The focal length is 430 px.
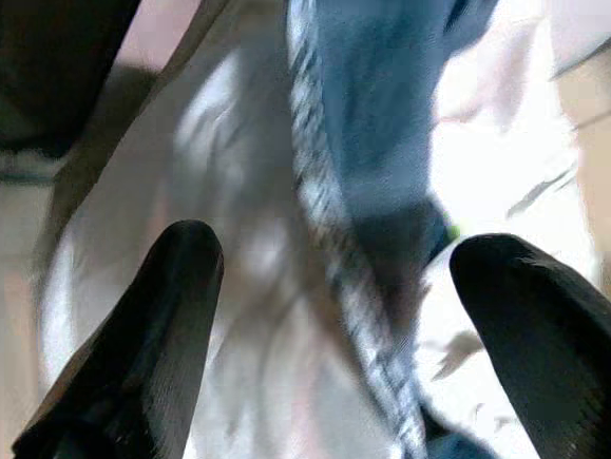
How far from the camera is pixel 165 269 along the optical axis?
3.08 inches

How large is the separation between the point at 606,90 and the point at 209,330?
1.577 feet

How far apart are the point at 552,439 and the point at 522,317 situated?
2.1 cm

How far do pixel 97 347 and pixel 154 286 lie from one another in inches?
0.56

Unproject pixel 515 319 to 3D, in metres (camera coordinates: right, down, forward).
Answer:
(0.041, 0.017, 0.082)

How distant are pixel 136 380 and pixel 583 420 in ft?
0.223

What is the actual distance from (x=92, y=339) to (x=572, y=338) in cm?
7.7

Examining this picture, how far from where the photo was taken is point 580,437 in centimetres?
6.7

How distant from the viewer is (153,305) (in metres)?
0.069

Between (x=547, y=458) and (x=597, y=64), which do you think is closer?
(x=547, y=458)

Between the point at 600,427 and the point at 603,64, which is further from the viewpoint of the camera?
the point at 603,64

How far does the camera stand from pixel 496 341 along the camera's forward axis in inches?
3.52

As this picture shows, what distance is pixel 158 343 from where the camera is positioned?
0.064 m

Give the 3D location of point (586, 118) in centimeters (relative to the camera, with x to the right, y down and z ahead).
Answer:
(28.6, -11.3, 43.1)

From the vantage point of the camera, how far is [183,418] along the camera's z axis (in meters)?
0.075

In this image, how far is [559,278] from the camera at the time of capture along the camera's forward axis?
75mm

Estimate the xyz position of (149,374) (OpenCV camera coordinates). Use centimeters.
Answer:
(-2.2, 2.1, 6.1)

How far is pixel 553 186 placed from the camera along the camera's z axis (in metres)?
0.325

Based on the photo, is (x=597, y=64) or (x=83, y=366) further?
(x=597, y=64)

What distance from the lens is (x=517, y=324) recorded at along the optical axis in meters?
0.081

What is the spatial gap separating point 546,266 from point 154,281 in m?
0.071
